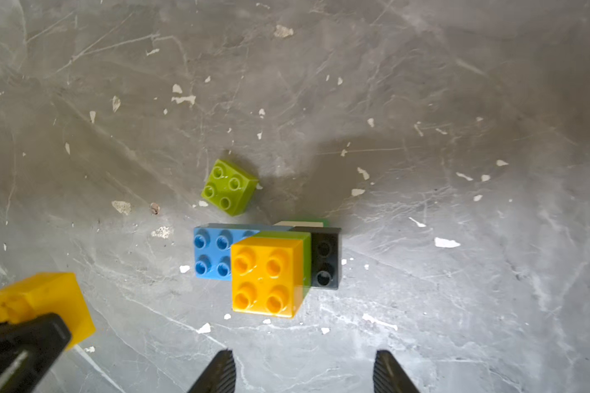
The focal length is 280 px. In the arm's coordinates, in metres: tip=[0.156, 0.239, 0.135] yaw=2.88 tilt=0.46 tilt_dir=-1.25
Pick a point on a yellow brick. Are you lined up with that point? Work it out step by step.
Yellow brick: at (265, 259)
Going straight down, the gripper lands at: (333, 286)
Offset right in the picture ≈ -0.025 m
Offset up in the picture ≈ 0.024 m
Picture right, in the arm's axes = (cos(yaw), sin(yaw)) = (cos(2.88), sin(2.88)) = (-0.966, 0.259)
Picture up, in the arm's axes = (-sin(yaw), cos(yaw)) = (-0.259, -0.966)
Move = offset right × picture right + offset up × picture up = -0.025 × (-0.966, 0.259) + 0.024 × (-0.259, -0.966) = (0.018, -0.030) m
Goal = tip + move = (0.156, 0.239) + (0.018, -0.030) = (0.174, 0.209) m
Length of the move = √(0.018² + (-0.030)²) = 0.035 m
Lined up (within 0.02 m)? 0.035 ≥ 0.02, so no
